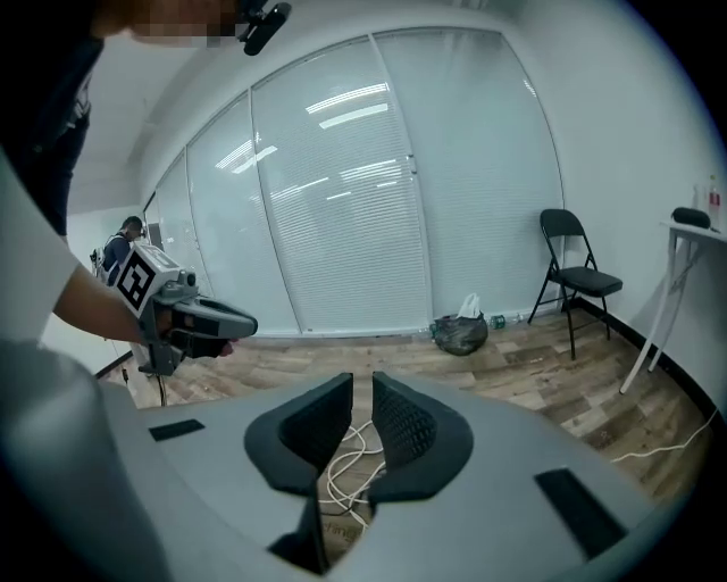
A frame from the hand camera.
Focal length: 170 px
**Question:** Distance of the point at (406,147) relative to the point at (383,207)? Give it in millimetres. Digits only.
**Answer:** 413

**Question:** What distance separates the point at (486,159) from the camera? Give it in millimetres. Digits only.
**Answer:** 783

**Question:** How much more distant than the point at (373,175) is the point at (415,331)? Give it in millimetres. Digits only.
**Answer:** 265

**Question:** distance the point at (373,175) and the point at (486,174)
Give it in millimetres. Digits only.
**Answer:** 726

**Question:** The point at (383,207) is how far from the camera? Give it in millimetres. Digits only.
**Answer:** 1021

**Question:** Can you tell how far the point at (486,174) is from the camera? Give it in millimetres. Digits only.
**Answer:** 817

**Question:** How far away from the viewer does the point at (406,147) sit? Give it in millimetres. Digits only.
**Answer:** 865

